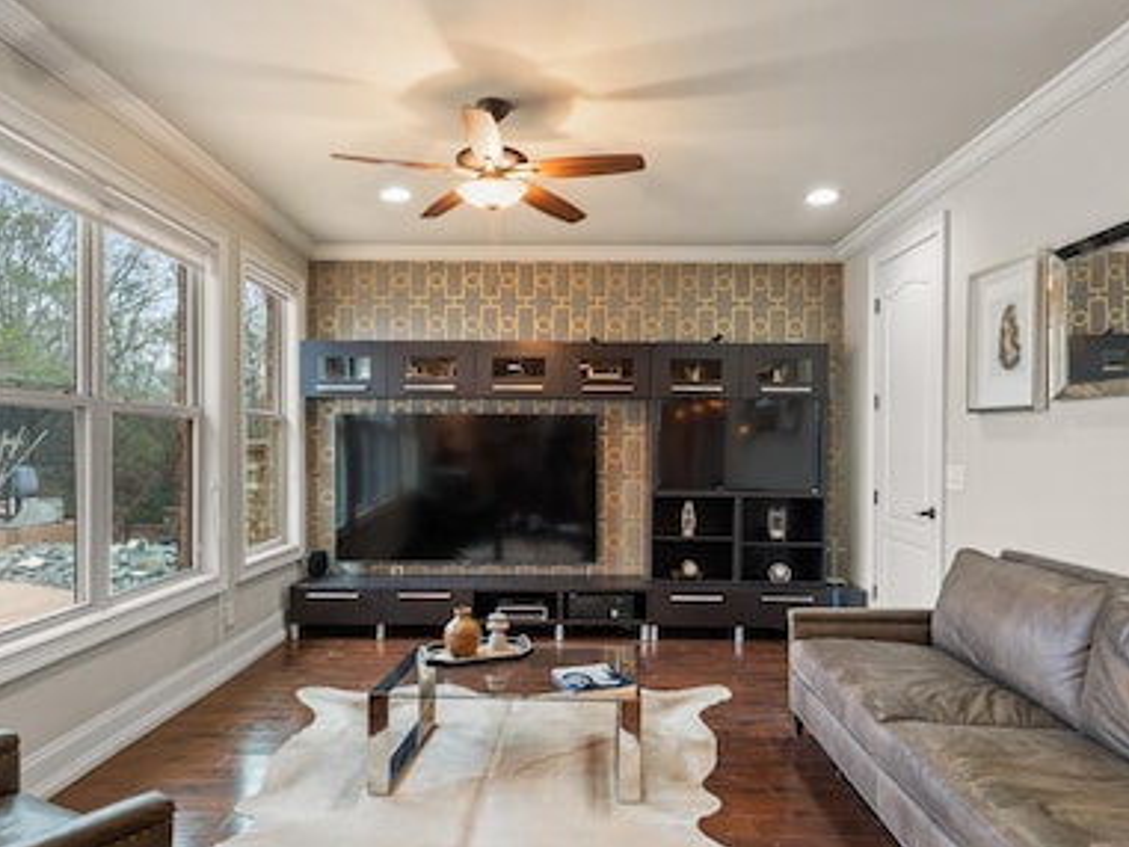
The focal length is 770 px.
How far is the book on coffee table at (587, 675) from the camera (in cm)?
306.1
